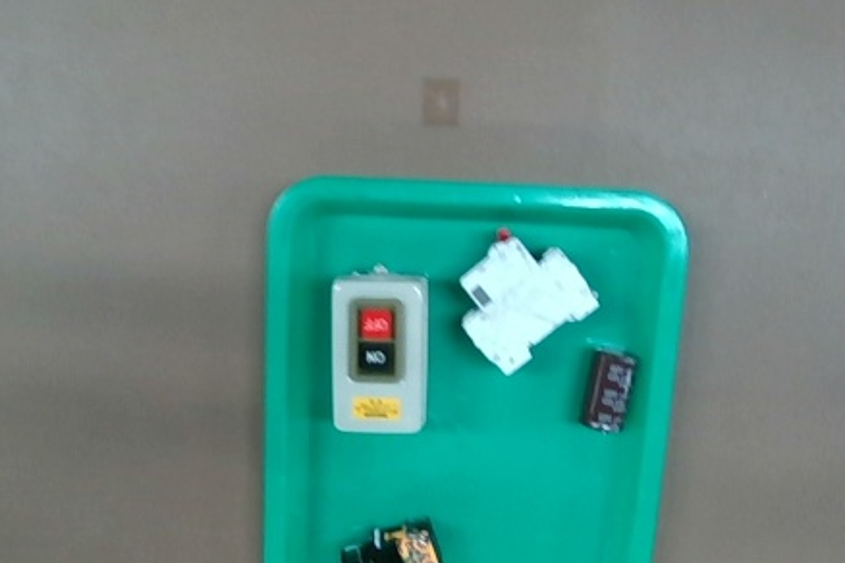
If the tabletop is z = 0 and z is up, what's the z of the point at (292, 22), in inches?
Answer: 0.0
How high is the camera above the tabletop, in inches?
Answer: 19.5
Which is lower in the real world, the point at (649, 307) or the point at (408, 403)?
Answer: point at (649, 307)
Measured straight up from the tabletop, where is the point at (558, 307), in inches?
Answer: 1.4
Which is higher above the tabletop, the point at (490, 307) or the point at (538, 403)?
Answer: point at (490, 307)
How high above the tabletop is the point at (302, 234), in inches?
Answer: 0.7
